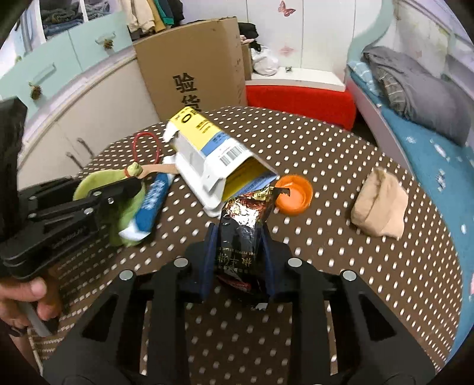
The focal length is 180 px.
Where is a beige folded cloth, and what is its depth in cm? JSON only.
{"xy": [379, 207], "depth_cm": 10.6}
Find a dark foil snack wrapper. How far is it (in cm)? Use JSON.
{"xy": [243, 231], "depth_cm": 10.7}
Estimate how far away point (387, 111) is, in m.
0.688
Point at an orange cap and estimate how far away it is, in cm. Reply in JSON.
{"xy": [296, 194], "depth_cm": 13.6}
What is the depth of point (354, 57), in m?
0.931
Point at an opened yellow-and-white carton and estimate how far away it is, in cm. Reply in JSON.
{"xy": [213, 160], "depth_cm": 11.8}
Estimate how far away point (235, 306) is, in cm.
9.8
